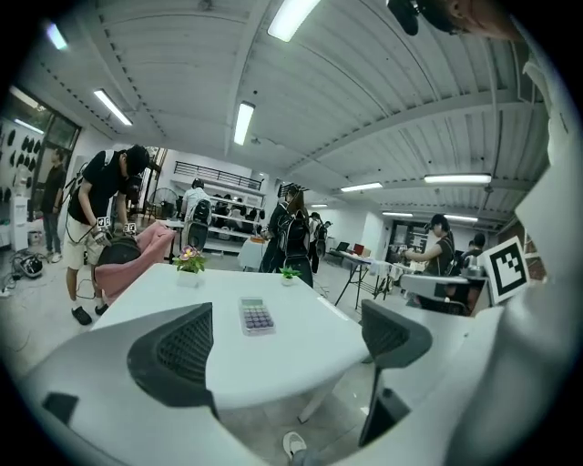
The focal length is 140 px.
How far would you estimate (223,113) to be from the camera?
1867mm

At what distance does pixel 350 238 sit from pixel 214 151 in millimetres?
5604

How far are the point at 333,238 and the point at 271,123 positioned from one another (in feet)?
15.642

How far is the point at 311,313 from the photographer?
18.92 inches

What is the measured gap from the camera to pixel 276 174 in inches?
166.51

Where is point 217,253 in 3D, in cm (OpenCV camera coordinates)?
(-188.0, 48.4, 337.8)

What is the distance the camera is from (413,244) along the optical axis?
4.379 meters

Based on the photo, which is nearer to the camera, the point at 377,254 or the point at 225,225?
the point at 225,225

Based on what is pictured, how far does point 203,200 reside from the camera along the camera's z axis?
2016 millimetres

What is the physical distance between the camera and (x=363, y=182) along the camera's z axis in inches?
143.76

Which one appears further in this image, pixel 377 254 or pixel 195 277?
pixel 377 254

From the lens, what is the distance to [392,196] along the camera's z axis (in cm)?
384.6

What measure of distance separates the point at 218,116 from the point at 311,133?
1.810 m

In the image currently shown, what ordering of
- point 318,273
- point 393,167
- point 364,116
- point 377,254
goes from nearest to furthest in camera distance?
point 364,116, point 393,167, point 318,273, point 377,254

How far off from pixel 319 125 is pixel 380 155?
53.36 inches

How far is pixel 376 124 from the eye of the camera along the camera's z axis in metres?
1.473

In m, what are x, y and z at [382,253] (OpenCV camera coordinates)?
(4.002, 0.788, 5.219)

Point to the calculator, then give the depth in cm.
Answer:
(256, 315), 37.9 cm
